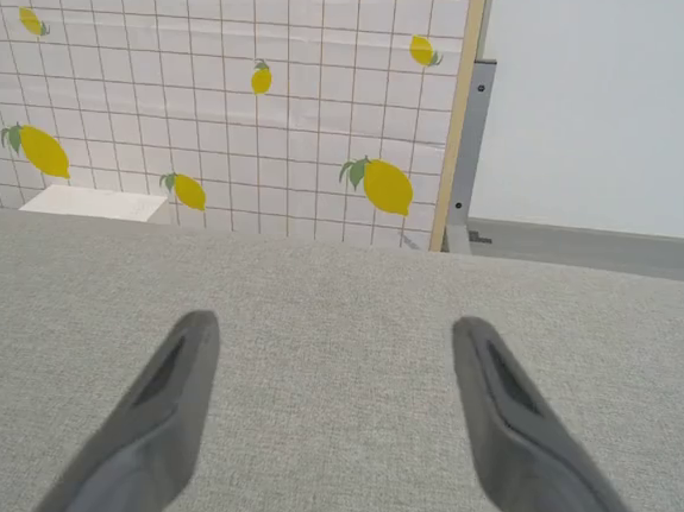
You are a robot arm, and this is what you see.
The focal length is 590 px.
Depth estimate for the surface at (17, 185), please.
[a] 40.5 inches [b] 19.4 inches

a

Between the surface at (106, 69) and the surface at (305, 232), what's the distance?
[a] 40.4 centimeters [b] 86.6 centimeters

a

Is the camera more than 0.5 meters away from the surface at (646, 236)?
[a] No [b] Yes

b

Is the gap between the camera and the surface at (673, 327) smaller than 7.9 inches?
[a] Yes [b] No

b

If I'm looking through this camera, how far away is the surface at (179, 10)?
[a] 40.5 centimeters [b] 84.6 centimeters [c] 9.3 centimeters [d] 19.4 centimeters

b

